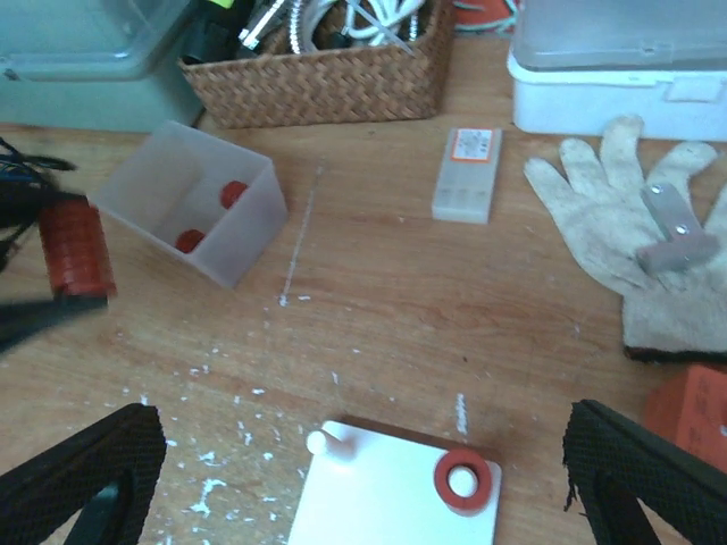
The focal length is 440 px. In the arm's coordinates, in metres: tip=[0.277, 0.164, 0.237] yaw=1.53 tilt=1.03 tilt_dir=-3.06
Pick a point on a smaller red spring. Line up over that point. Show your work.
Smaller red spring: at (462, 480)
Spot straight below the gripper: (432, 497)
Error right in the picture ≈ 0.019 m
Error up in the picture ≈ 0.003 m
Picture right, in the arm's axes = (cos(yaw), sin(yaw)) = (cos(1.53), sin(1.53)) = (0.041, 0.999)
Picture up, in the arm's axes = (-sin(yaw), cos(yaw)) = (-0.999, 0.041)
Move = error right × picture right + error up × picture up = 0.019 × (0.041, 0.999) + 0.003 × (-0.999, 0.041) = (-0.002, 0.019) m
Target = tip + move = (0.277, 0.164) + (-0.002, 0.019) = (0.275, 0.183) m
Length of the move = √((-0.002)² + 0.019²) = 0.019 m
Lined up to begin with (within 0.02 m)? 0.019 < 0.02, so yes
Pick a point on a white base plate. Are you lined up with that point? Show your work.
White base plate: at (381, 504)
Spot straight below the gripper: (432, 497)
Error right in the picture ≈ -0.033 m
Error up in the picture ≈ -0.004 m
Picture right, in the arm's axes = (cos(yaw), sin(yaw)) = (cos(1.53), sin(1.53)) = (0.041, 0.999)
Picture up, in the arm's axes = (-sin(yaw), cos(yaw)) = (-0.999, 0.041)
Move = error right × picture right + error up × picture up = -0.033 × (0.041, 0.999) + (-0.004) × (-0.999, 0.041) = (0.003, -0.033) m
Target = tip + move = (0.277, 0.164) + (0.003, -0.033) = (0.280, 0.131) m
Length of the move = √(0.003² + (-0.033)²) = 0.033 m
Lined up (within 0.02 m)? 0.033 ≥ 0.02, so no
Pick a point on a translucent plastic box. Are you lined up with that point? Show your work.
Translucent plastic box: at (244, 233)
Spot straight below the gripper: (432, 497)
Error right in the picture ≈ -0.143 m
Error up in the picture ≈ 0.201 m
Picture right, in the arm's axes = (cos(yaw), sin(yaw)) = (cos(1.53), sin(1.53)) = (0.041, 0.999)
Picture up, in the arm's axes = (-sin(yaw), cos(yaw)) = (-0.999, 0.041)
Move = error right × picture right + error up × picture up = -0.143 × (0.041, 0.999) + 0.201 × (-0.999, 0.041) = (-0.207, -0.135) m
Target = tip + move = (0.277, 0.164) + (-0.207, -0.135) = (0.070, 0.029) m
Length of the move = √((-0.207)² + (-0.135)²) = 0.247 m
Lined up (within 0.02 m)? 0.247 ≥ 0.02, so no
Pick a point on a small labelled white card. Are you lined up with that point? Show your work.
Small labelled white card: at (466, 175)
Spot straight below the gripper: (432, 497)
Error right in the picture ≈ 0.048 m
Error up in the picture ≈ 0.250 m
Picture right, in the arm's axes = (cos(yaw), sin(yaw)) = (cos(1.53), sin(1.53)) = (0.041, 0.999)
Picture up, in the arm's axes = (-sin(yaw), cos(yaw)) = (-0.999, 0.041)
Move = error right × picture right + error up × picture up = 0.048 × (0.041, 0.999) + 0.250 × (-0.999, 0.041) = (-0.248, 0.058) m
Target = tip + move = (0.277, 0.164) + (-0.248, 0.058) = (0.029, 0.222) m
Length of the move = √((-0.248)² + 0.058²) = 0.255 m
Lined up (within 0.02 m)? 0.255 ≥ 0.02, so no
